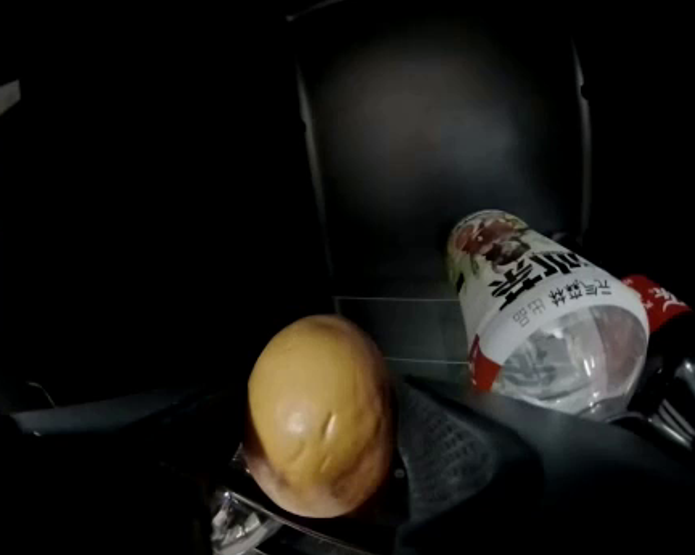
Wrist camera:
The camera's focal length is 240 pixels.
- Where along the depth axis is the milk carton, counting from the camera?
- I can't tell, because I don't see any milk carton.
